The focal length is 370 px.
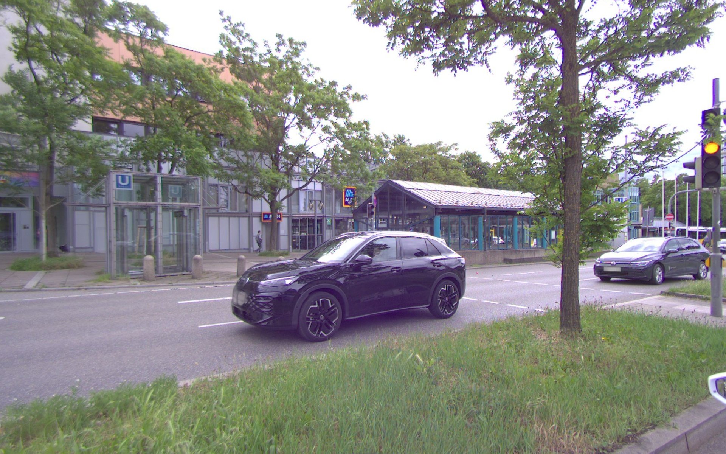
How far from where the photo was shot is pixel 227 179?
23.1 m

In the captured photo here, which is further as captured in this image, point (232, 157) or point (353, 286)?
point (232, 157)

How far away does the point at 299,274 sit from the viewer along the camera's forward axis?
17.8 ft

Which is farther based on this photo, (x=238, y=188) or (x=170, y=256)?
(x=238, y=188)

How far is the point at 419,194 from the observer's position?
63.9 feet

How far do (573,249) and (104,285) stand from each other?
40.7 feet

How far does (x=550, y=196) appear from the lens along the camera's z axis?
5.01 metres

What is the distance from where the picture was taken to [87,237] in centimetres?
2334

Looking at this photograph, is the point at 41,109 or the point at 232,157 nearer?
the point at 41,109

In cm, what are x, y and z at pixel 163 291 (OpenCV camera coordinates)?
(-557, 162, 1026)

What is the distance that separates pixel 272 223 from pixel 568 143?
2325 cm

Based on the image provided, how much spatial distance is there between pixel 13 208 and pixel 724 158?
3061 centimetres

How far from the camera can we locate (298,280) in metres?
5.56

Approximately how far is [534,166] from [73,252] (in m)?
22.4

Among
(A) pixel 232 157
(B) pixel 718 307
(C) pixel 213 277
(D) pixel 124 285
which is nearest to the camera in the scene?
(B) pixel 718 307

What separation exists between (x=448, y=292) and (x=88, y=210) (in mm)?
25159

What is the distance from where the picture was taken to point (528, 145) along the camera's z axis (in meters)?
4.36

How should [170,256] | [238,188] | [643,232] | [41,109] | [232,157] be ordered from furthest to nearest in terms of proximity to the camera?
[643,232]
[238,188]
[232,157]
[170,256]
[41,109]

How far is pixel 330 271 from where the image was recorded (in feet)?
17.8

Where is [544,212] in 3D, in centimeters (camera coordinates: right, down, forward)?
(225, -21, 468)

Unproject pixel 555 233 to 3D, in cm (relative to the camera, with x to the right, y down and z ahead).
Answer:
(250, 4, 491)

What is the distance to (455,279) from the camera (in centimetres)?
705

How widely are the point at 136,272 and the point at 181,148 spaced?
5.18m
